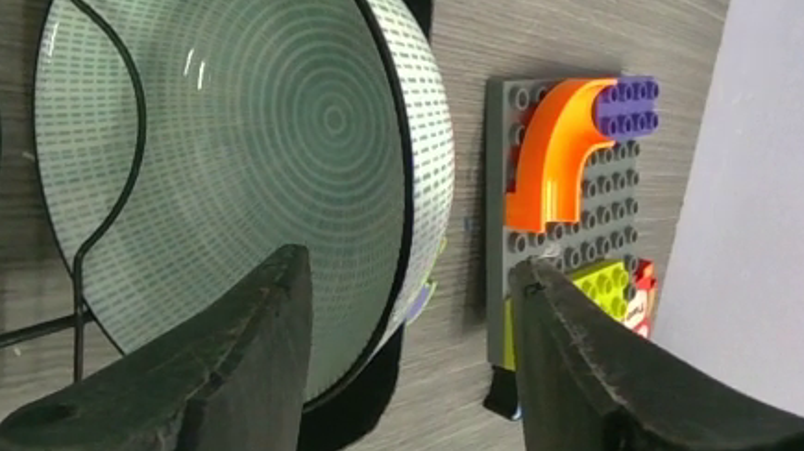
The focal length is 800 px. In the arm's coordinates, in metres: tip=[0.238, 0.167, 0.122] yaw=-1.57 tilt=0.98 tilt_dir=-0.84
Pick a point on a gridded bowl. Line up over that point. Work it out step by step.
Gridded bowl: pixel (296, 156)
Spot straight below the gripper: (185, 192)
Error right in the picture ≈ 0.018 m
Error up in the picture ≈ 0.009 m
Picture right, in the arm's axes = (cos(yaw), sin(yaw)) = (cos(-1.57), sin(-1.57)) = (0.001, -1.000)
Picture up, in the arm's axes = (-sin(yaw), cos(yaw)) = (1.000, 0.001)
Move = error right · picture right + error up · picture up = 0.018 · (0.001, -1.000) + 0.009 · (1.000, 0.001) = (0.009, -0.018) m
New position = tip + move = (0.238, 0.167) + (0.009, -0.018) = (0.247, 0.149) m
Distance to move = √(0.009² + (-0.018)²) = 0.02012 m
Lined up before moving (within 0.02 m)? 0.02012 ≥ 0.02, so no
